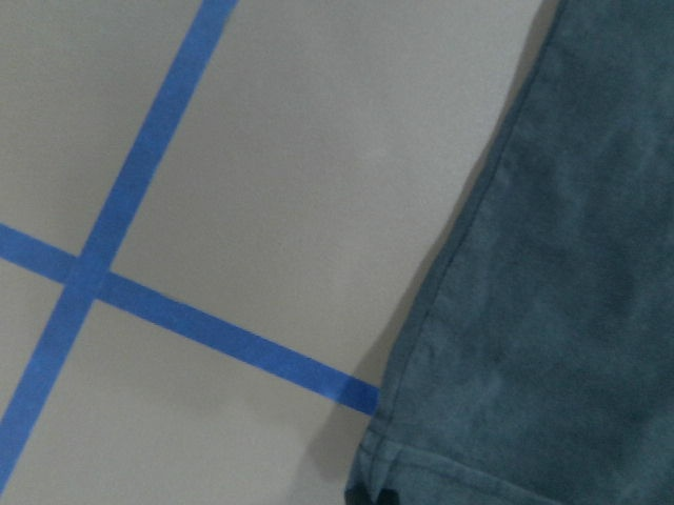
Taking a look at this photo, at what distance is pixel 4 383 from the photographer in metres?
0.160

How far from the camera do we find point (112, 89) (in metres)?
0.161

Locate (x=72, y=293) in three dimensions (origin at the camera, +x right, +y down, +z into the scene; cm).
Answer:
(-8.8, 1.2, 16.2)

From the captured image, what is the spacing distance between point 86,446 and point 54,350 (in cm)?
3.4

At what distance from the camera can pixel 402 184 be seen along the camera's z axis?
17.3 centimetres

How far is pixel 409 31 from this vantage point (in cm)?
17.2

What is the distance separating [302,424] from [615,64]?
0.574ft

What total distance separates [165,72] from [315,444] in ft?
0.450

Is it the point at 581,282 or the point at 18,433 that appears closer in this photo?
the point at 18,433

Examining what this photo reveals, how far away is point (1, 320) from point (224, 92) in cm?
10.5

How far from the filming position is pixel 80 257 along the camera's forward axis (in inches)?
6.37

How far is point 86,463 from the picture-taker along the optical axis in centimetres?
16.3

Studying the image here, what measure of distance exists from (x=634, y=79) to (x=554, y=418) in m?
0.130

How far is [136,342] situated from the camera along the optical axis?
0.165 meters

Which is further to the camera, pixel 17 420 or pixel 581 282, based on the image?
pixel 581 282

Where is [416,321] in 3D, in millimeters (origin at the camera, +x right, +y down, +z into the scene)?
(28, 24, 175)

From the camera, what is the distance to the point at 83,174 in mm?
161

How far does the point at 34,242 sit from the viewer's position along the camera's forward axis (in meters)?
0.160

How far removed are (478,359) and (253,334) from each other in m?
0.081

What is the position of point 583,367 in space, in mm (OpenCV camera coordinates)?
(92, 42, 184)
